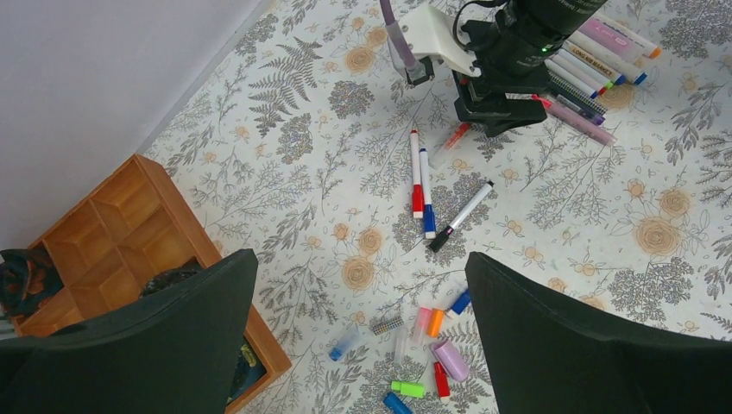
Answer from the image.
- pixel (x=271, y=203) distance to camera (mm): 490
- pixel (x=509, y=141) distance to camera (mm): 442
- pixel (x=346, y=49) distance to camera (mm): 514
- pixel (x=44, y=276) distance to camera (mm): 465
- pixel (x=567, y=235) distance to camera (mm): 408
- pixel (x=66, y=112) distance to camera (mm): 449
